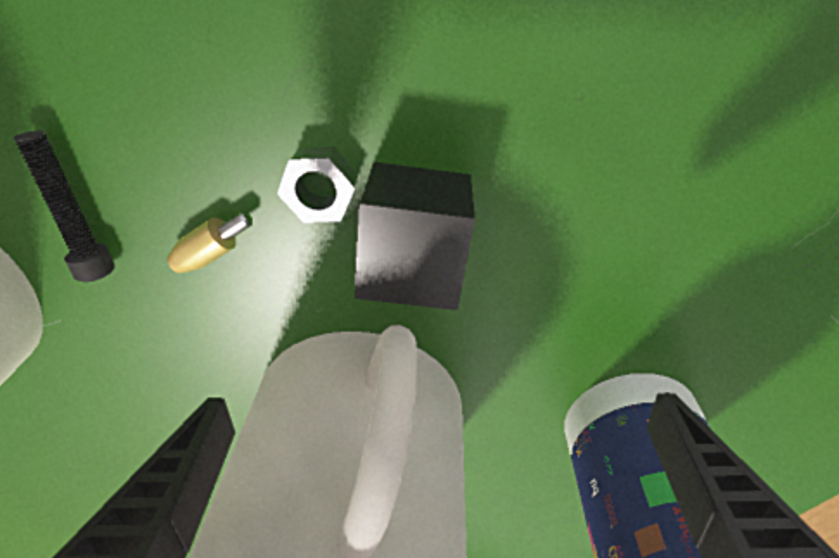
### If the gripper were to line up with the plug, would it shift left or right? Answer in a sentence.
Relative to the end effector, the plug falls on the left.

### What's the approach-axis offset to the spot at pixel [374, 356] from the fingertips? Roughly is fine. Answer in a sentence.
In the pointing direction, the distance still to close between the jaws and the spot at pixel [374, 356] is 4 centimetres.

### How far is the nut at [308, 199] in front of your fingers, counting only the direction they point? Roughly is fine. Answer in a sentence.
To be level with the nut at [308, 199], the gripper must still advance 6 centimetres.

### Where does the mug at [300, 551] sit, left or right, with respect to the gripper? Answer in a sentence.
To line up with the mug at [300, 551], the gripper must shift left.

